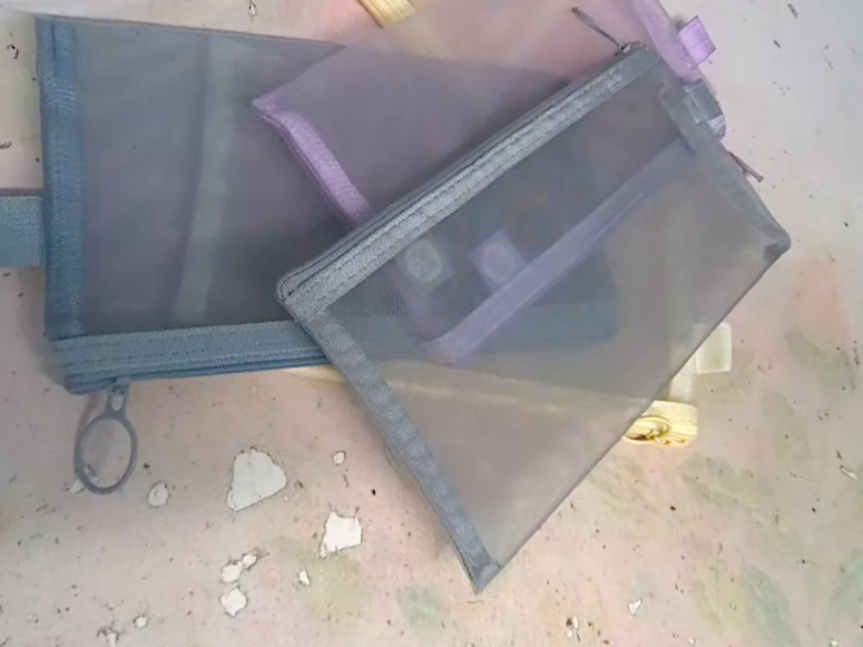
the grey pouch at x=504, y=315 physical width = 0.12 m.
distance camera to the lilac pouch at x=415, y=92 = 0.31 m.
